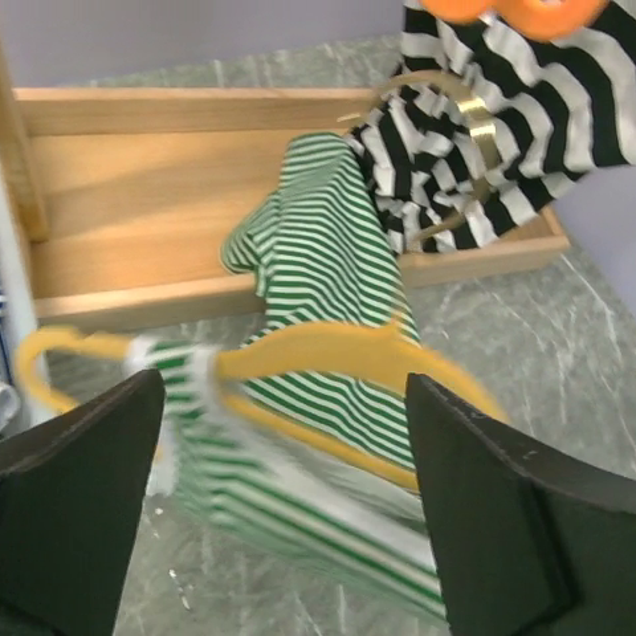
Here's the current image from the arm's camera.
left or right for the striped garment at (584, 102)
right

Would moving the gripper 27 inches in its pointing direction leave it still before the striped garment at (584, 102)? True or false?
False.

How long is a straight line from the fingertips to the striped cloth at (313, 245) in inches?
12

